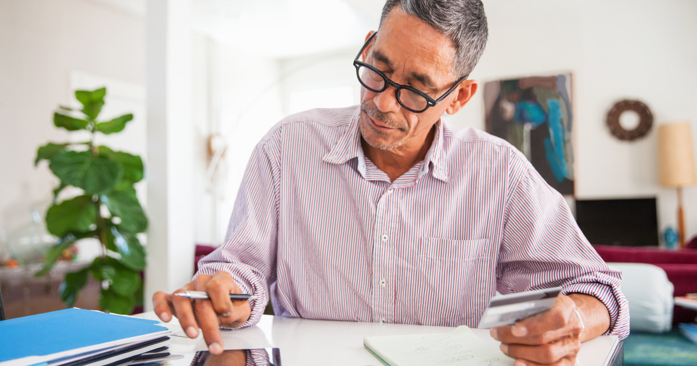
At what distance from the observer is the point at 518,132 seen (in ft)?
18.1

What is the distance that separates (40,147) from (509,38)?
4736 mm

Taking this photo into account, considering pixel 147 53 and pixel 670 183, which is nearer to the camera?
pixel 147 53

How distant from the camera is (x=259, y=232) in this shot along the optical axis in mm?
1091

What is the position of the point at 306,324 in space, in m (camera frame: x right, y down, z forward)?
(-0.08, 0.27, 0.95)

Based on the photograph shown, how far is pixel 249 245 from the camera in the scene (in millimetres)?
1044

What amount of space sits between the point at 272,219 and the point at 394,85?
0.41 metres

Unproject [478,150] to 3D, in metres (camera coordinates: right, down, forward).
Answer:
(0.29, -0.07, 1.13)

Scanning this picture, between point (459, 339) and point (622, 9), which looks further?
point (622, 9)

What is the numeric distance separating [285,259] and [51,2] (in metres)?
3.95

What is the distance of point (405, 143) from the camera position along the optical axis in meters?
1.13

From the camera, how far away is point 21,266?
3416 millimetres

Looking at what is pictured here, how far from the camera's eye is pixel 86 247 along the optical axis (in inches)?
166

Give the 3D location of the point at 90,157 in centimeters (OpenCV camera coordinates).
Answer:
(-127, -12, 246)

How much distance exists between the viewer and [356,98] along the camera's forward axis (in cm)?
639

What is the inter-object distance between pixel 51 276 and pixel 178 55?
74.3 inches

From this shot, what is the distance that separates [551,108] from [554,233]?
483 centimetres

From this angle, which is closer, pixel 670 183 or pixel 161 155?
pixel 161 155

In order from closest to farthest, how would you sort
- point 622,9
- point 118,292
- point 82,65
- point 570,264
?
point 570,264 < point 118,292 < point 82,65 < point 622,9

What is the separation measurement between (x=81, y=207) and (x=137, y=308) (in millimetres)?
789

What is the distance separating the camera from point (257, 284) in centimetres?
97

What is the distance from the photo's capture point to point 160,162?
2.63 m

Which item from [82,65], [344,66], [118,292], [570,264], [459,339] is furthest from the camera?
[344,66]
